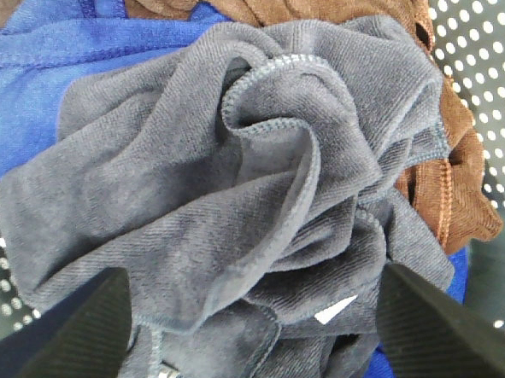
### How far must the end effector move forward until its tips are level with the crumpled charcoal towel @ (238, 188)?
About 0.062 meters, forward only.

